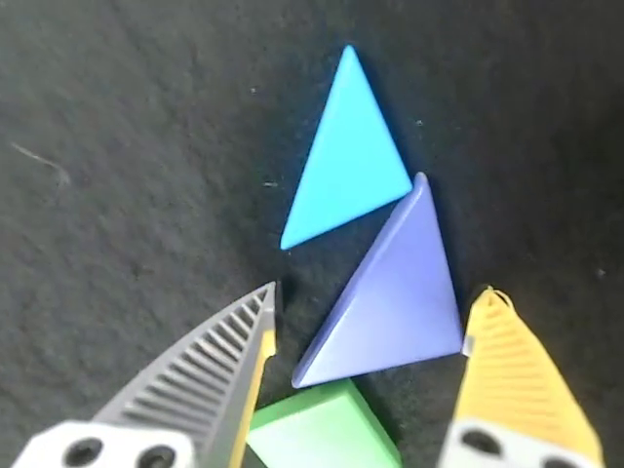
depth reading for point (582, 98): 95 mm
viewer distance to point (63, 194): 111 mm
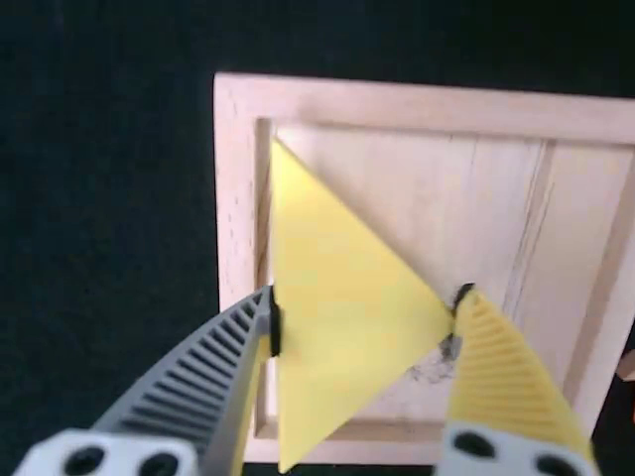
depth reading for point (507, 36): 108 mm
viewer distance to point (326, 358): 115 mm
